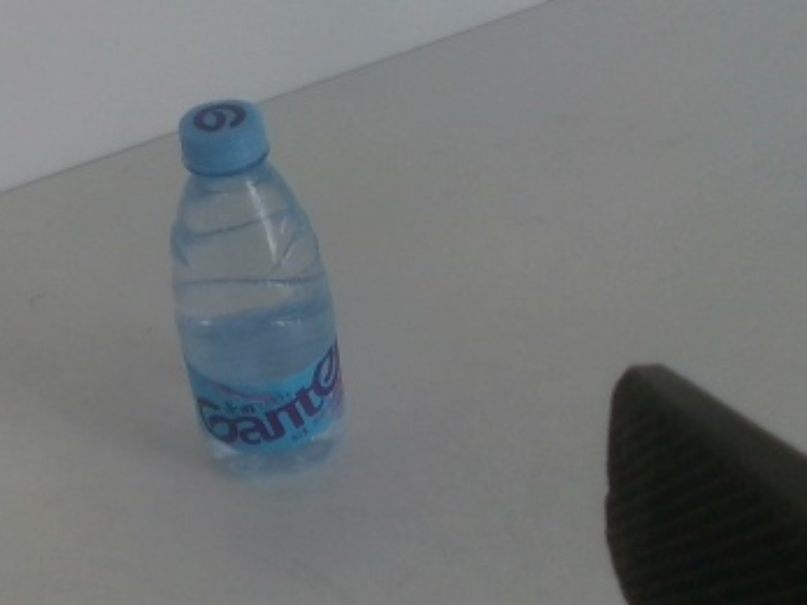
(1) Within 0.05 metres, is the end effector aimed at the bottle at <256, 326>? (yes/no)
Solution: No.
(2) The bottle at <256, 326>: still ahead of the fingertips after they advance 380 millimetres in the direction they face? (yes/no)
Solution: No.
